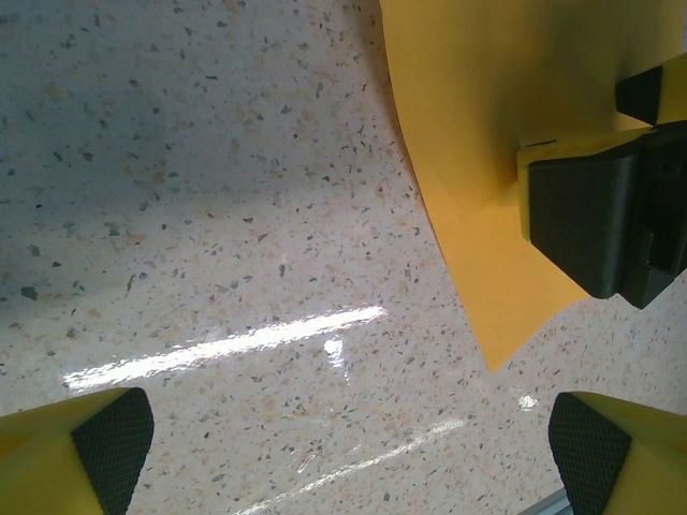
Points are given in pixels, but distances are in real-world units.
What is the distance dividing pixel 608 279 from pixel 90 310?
17.2 cm

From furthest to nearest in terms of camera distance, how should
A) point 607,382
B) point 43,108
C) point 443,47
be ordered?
point 607,382, point 443,47, point 43,108

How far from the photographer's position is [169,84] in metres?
0.117

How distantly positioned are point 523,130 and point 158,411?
18.6cm

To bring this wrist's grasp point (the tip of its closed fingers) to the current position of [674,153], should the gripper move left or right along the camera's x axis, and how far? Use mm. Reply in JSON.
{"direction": "right", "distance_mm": 92}

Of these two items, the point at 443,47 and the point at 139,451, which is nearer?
the point at 139,451

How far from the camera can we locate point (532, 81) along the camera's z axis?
7.17 inches

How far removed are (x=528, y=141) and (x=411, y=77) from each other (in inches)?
2.79

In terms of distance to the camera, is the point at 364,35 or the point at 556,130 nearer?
the point at 364,35

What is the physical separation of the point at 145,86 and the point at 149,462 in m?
0.121

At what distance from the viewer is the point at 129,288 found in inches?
4.94

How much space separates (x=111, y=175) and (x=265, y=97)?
0.168ft

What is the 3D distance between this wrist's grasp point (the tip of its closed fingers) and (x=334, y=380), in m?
0.079

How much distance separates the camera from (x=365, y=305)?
16.8cm

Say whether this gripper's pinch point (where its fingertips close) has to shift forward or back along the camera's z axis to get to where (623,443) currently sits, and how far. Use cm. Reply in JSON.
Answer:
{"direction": "back", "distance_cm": 2.4}

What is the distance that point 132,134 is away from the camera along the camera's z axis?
0.116m

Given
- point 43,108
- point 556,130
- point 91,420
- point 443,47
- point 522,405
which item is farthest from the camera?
point 522,405

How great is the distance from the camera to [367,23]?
0.460 feet

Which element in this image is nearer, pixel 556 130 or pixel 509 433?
pixel 556 130

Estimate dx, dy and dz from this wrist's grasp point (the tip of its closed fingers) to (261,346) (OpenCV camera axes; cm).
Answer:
(-3.1, -0.2, 5.8)

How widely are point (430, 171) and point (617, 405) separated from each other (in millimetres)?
109

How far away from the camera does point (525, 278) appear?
8.35 inches

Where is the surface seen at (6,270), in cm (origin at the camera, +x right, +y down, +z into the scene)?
(-9.0, 0.4, 11.0)

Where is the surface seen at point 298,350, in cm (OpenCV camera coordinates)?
(-1.7, 3.5, 15.9)

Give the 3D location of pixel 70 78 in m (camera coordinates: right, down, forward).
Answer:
(-0.070, -0.046, 0.107)

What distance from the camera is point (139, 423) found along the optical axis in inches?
3.51

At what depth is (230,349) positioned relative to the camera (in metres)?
0.145
